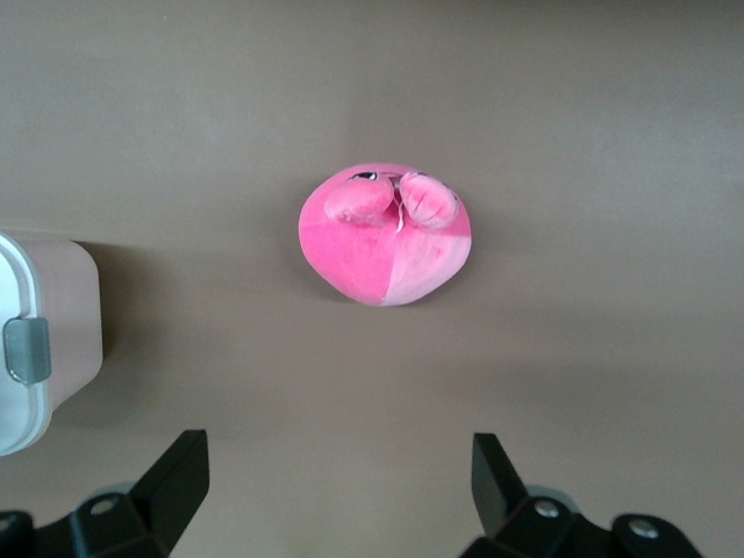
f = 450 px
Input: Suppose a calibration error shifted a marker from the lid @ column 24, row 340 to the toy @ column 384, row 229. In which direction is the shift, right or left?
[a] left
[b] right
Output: [b]
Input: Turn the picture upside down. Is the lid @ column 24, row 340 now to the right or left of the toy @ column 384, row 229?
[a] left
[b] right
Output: [b]
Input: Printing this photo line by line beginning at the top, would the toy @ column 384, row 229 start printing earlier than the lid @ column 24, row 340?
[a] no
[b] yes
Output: [b]
